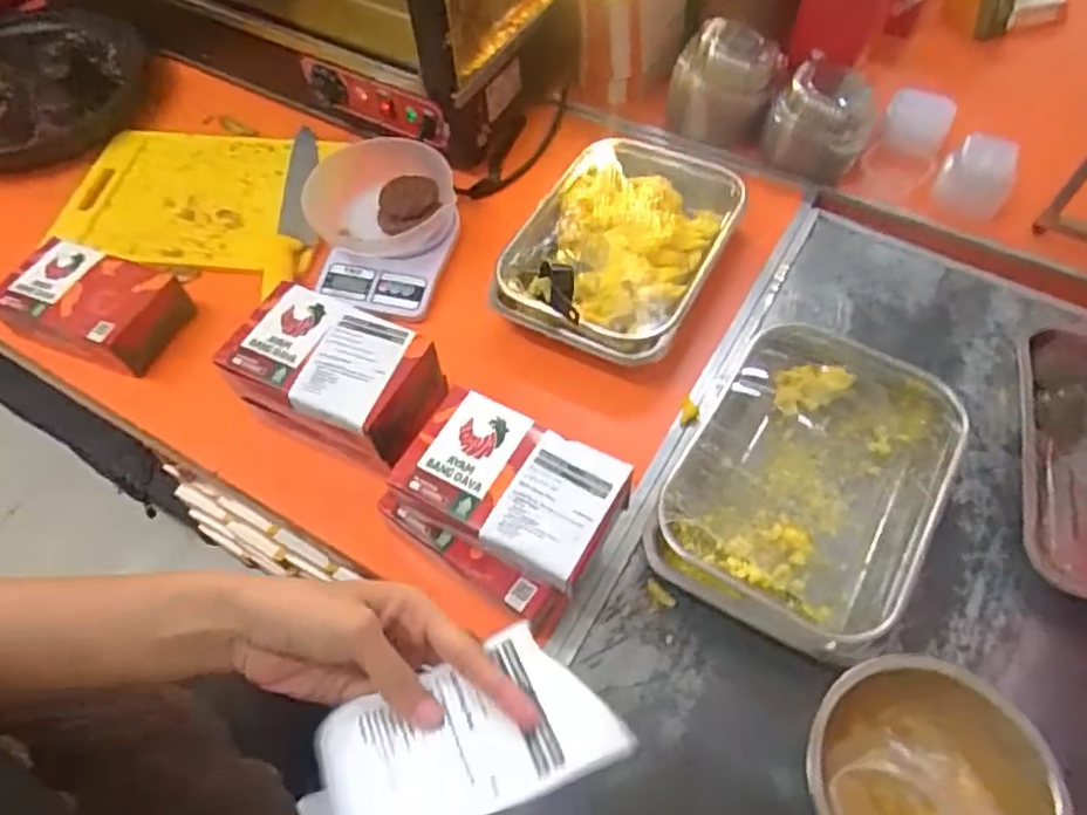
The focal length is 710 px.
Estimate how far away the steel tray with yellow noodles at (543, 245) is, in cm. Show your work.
Edge pixels: (670, 149), (561, 342)
True size ≈ 26.3 cm
Size in pixels = √((670 − 561)² + (342 − 149)²) = 222 px
Distance from the camera = focal length × true size ÷ size in pixels = 710 × 26.3 ÷ 222 = 84.1 cm
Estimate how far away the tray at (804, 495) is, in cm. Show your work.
Edge pixels: (887, 354), (751, 627)
True size ≈ 29.1 cm
Size in pixels = √((887 − 751)² + (627 − 354)²) = 305 px
Distance from the camera = focal length × true size ÷ size in pixels = 710 × 29.1 ÷ 305 = 67.7 cm
